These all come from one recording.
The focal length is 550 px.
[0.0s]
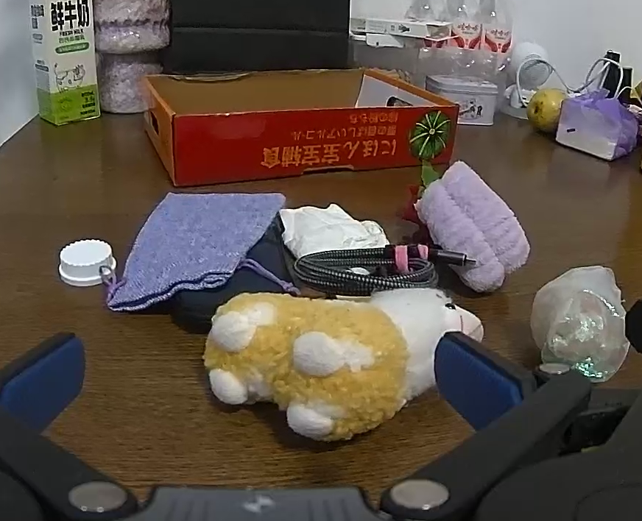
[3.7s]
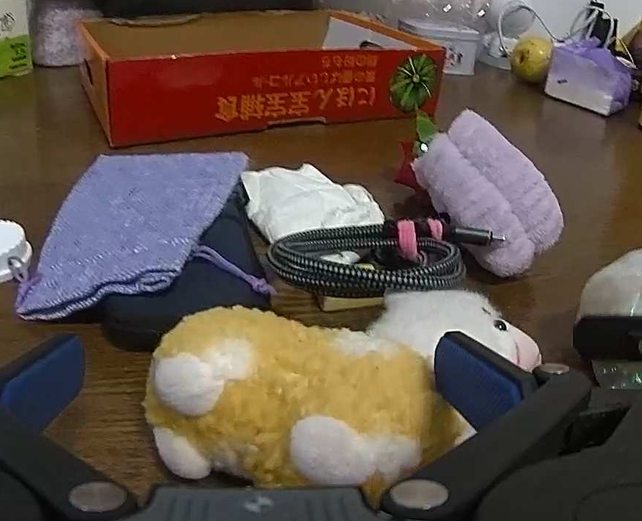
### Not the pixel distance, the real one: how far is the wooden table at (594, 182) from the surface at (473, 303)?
roughly 32.0 centimeters

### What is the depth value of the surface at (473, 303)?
roughly 19.4 centimeters

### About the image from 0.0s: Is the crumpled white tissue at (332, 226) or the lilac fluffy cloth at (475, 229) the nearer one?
the lilac fluffy cloth

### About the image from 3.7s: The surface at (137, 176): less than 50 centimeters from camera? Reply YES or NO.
YES

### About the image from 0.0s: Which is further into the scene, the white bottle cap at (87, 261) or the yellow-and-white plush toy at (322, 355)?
the white bottle cap

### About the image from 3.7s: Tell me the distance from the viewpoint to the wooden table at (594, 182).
roughly 44.1 centimeters

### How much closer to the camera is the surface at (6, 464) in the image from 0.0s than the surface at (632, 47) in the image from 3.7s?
78.1 centimeters

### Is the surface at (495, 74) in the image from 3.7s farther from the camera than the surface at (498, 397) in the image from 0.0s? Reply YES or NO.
YES

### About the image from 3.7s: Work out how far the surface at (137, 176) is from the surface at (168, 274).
roughly 10.9 centimeters

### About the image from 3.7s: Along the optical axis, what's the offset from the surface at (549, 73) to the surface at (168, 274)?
roughly -45.6 centimeters

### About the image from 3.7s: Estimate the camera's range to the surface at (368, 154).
roughly 43.8 centimeters

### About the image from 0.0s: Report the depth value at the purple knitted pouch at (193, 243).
roughly 35.0 centimeters

